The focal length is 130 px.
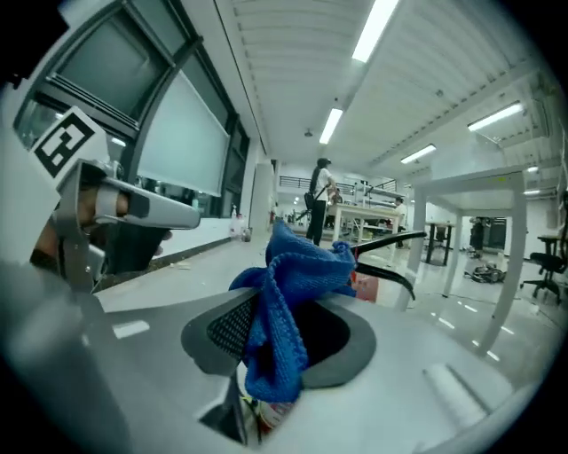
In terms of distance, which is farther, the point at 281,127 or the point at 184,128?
the point at 281,127

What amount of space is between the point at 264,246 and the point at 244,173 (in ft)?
6.305

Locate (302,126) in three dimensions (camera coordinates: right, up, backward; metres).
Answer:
(0.489, 2.281, -2.755)

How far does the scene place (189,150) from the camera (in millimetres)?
1343

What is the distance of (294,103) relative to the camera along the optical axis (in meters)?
2.078

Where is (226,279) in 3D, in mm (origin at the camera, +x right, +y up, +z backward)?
(-392, -409, -886)

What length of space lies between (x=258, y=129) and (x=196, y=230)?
2.722 metres

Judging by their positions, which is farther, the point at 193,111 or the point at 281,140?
the point at 281,140

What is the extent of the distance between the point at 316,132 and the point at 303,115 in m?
0.645

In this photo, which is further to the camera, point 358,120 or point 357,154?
point 357,154

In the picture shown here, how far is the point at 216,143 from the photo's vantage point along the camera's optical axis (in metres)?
1.858

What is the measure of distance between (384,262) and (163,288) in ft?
8.398

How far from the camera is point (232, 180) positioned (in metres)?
2.644

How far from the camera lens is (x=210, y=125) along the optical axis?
1598 mm

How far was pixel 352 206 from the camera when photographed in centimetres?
145.1

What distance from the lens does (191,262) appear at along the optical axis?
103.1 cm

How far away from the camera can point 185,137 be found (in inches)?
48.19
